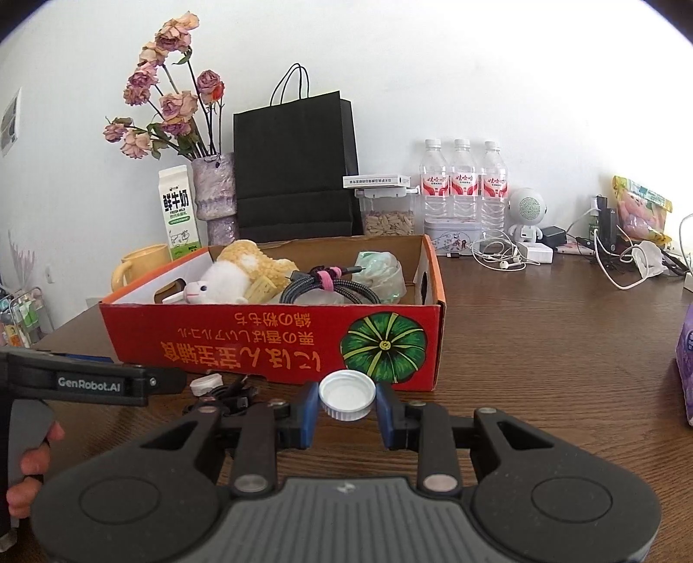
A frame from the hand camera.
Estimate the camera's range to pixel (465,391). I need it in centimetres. 22.7 centimetres
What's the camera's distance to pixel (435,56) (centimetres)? 51.6 centimetres
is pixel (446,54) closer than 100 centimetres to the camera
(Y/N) Y
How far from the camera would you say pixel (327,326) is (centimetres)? 21.7 centimetres
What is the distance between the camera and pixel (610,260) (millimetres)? 483 millimetres
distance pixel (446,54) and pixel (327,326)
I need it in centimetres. 68.1 centimetres
